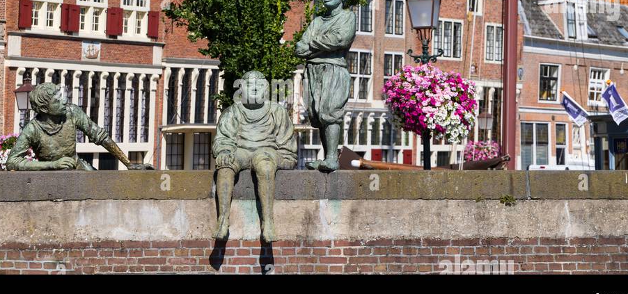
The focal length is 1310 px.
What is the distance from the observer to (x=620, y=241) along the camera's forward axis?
13614 mm

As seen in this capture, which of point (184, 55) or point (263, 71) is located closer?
point (263, 71)

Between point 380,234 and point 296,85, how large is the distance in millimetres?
27967

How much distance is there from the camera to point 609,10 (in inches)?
2067

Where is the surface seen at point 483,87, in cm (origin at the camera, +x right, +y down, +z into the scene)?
(617, -218, 4782)

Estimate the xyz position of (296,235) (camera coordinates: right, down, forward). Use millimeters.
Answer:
(-168, 870, 12877)

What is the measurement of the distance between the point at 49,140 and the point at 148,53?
79.9 feet

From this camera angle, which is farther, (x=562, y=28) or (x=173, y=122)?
(x=562, y=28)

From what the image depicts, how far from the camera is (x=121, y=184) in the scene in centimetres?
1252

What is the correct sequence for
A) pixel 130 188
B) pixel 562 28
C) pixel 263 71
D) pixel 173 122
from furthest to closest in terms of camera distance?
pixel 562 28
pixel 173 122
pixel 263 71
pixel 130 188

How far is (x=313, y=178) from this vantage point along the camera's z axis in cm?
1288

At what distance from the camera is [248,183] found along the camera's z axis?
1263 centimetres

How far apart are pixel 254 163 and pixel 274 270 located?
110cm

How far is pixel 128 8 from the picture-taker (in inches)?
1415

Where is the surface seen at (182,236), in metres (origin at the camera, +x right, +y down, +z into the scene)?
(-1.27, 0.87, 12.62)

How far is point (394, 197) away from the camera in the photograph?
1310cm

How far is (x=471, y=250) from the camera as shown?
1329 cm

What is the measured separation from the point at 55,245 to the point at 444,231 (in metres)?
3.87

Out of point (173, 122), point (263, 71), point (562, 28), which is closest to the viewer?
point (263, 71)

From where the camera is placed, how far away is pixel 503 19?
25.0 meters

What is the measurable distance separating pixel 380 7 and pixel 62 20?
41.4ft

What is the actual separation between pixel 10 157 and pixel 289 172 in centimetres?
269
